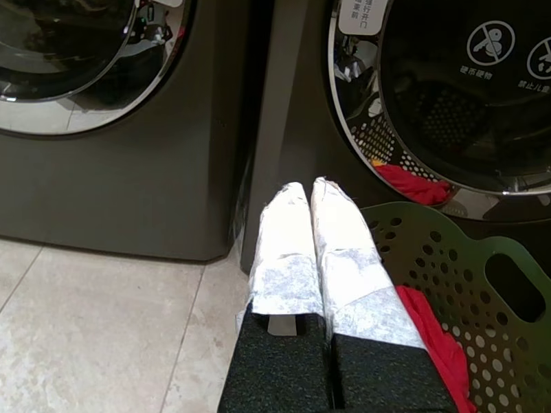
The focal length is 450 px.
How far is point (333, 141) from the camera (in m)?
0.647
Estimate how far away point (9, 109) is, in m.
0.670
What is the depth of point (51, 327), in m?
0.773
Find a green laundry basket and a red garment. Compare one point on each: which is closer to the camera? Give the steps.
Green laundry basket: pixel (532, 396), depth ~ 57.8 cm
Red garment: pixel (427, 192), depth ~ 67.7 cm
Comparison: 57.8 < 67.7
Closer: green laundry basket
